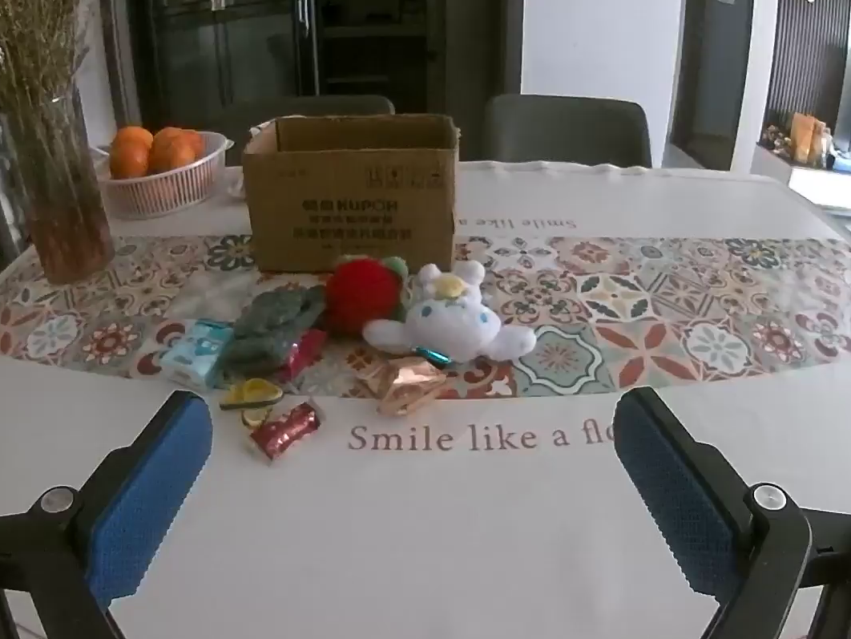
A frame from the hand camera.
Q1. Is the folded grey-green cloth at column 272, row 333 lost if only the left half of the frame is kept?
A1. No

Q2. If the small blue carton at column 199, row 353 were slid sideways to the farther side edge of the photo, which edge would it reach, left or right?
A2. Right

